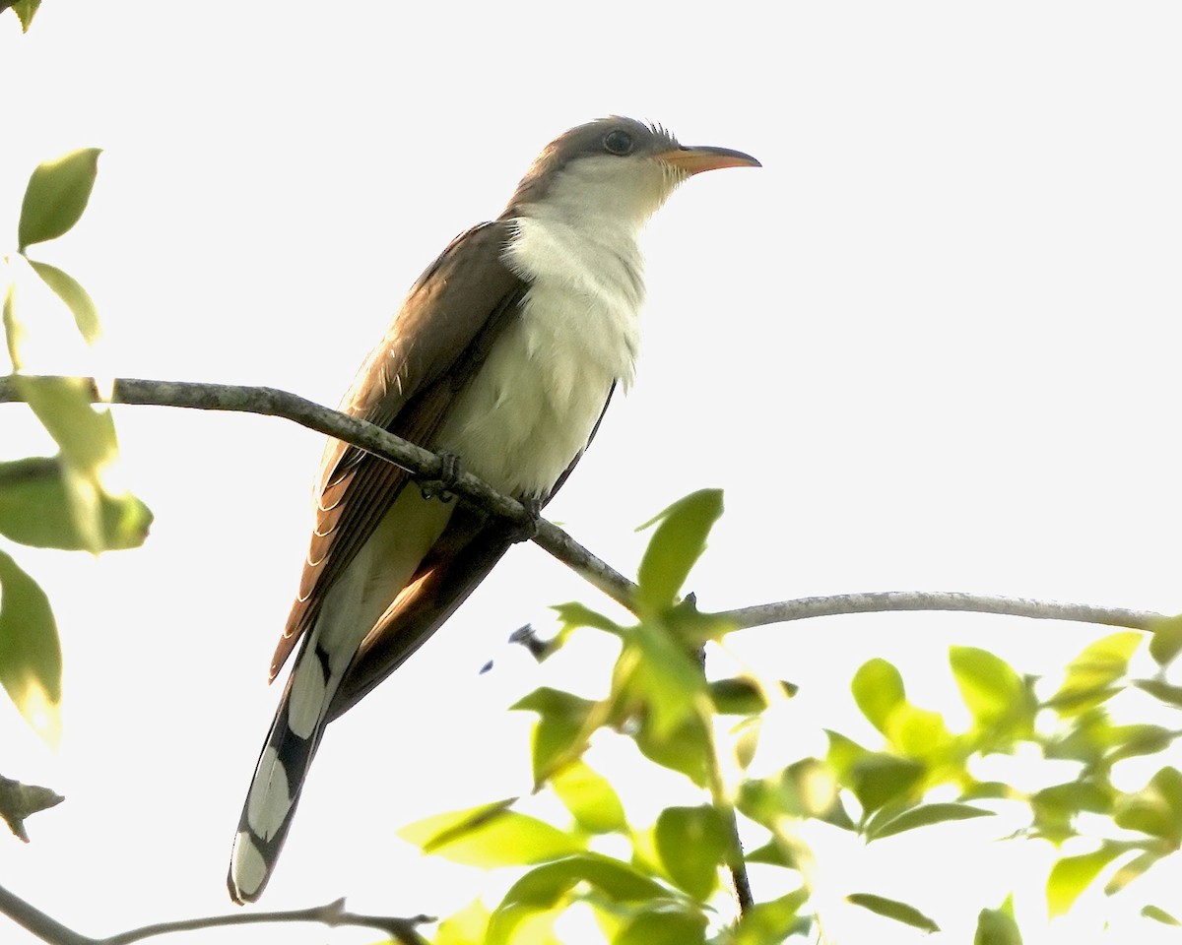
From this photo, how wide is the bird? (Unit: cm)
6.8

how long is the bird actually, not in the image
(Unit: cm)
25.5

